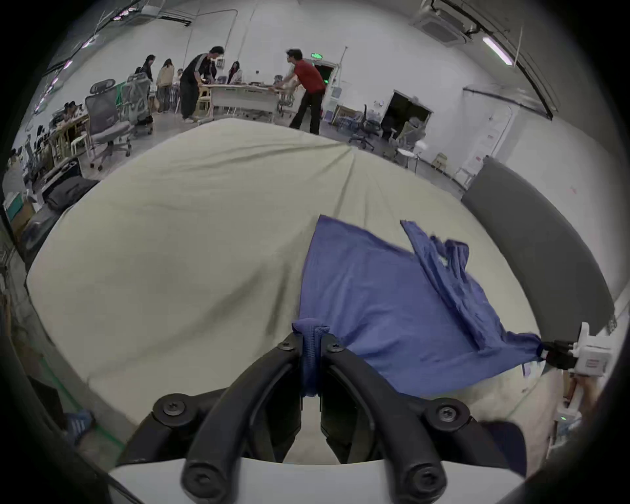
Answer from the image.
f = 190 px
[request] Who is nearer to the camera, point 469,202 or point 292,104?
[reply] point 469,202
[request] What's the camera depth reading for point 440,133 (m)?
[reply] 4.967 meters
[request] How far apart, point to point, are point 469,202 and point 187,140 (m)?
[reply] 1.904 meters
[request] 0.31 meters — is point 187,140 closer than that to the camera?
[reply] no
